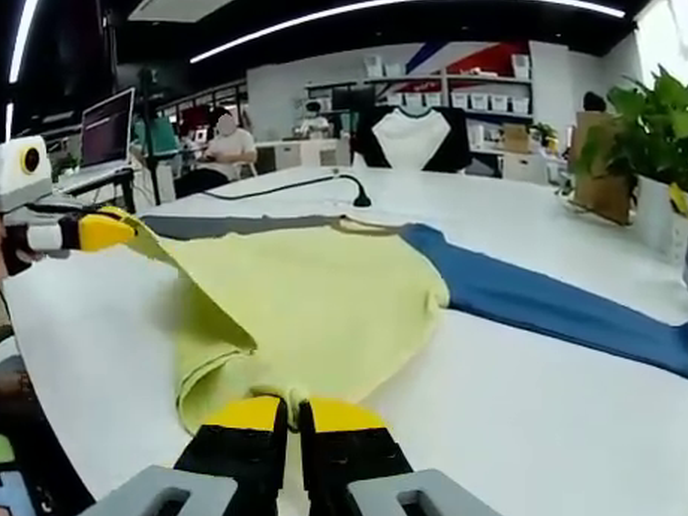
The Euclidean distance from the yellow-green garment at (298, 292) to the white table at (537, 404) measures 23.3 cm.
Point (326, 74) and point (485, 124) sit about 310.8 cm from each other.
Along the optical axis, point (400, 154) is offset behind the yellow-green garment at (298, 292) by 87.7 cm.
